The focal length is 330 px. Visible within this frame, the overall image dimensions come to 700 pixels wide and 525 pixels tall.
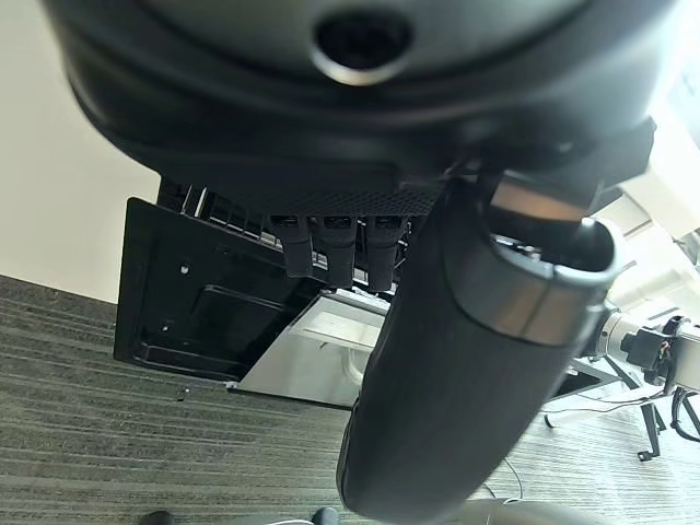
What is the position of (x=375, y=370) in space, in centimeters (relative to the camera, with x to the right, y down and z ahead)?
(0.2, 2.3, 8.1)

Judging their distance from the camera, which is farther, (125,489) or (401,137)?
(125,489)

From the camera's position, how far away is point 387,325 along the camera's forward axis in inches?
3.13

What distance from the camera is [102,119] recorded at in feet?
0.175

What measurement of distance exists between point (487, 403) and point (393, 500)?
4.2cm

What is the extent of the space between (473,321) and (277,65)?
5.1 centimetres

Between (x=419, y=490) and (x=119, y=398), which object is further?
(x=119, y=398)

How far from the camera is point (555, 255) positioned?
0.205 feet

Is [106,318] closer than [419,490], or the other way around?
[419,490]

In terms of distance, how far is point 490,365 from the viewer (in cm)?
6.2

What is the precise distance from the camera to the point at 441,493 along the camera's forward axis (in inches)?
3.24

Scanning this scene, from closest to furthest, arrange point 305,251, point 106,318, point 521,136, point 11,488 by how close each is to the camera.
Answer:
point 521,136
point 305,251
point 11,488
point 106,318

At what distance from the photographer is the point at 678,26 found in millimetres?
42

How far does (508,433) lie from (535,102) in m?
0.063

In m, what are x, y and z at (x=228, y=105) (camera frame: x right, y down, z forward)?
(-0.021, -0.025, 0.050)

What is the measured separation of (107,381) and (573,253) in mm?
891

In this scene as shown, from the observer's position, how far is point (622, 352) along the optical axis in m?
0.407

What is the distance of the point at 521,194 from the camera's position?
57mm

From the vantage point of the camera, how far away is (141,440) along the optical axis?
0.687m

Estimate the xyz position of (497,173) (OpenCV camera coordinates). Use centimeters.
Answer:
(2.3, -1.8, 5.7)

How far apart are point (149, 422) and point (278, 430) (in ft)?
0.936

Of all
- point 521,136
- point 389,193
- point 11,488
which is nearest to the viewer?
point 521,136
